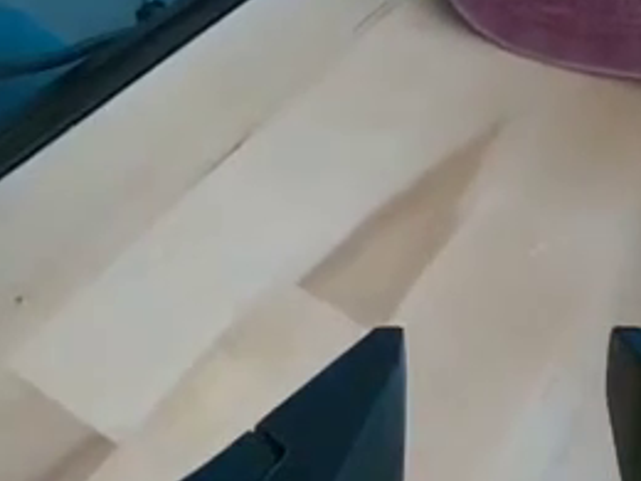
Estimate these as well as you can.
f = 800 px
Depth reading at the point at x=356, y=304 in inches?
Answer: It's 10.0 inches away.
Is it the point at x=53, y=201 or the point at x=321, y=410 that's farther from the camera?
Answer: The point at x=53, y=201 lies farther out.
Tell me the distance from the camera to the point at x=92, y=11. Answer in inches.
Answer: Around 62.4 inches.
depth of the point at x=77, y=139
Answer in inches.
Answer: I'd estimate 11.4 inches.
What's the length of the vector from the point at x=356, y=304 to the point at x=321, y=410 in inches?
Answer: About 6.9 inches, straight-line.
